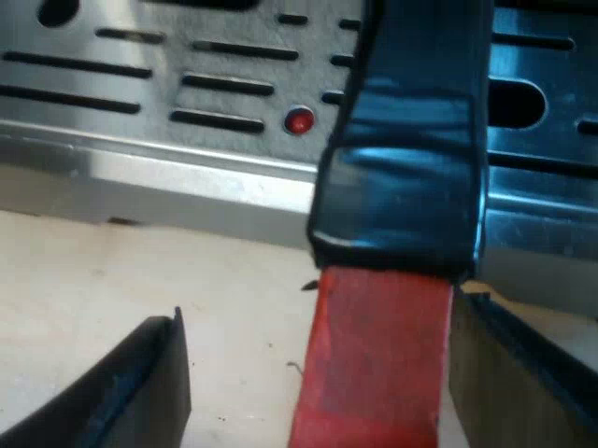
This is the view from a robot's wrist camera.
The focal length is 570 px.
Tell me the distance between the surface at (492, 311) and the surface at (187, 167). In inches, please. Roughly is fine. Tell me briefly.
5 in or so.
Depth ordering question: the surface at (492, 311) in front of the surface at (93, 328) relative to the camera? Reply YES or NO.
YES
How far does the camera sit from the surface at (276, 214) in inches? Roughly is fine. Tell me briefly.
Roughly 8 in from the viewpoint.
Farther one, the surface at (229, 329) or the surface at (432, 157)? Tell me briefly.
Looks like the surface at (229, 329).
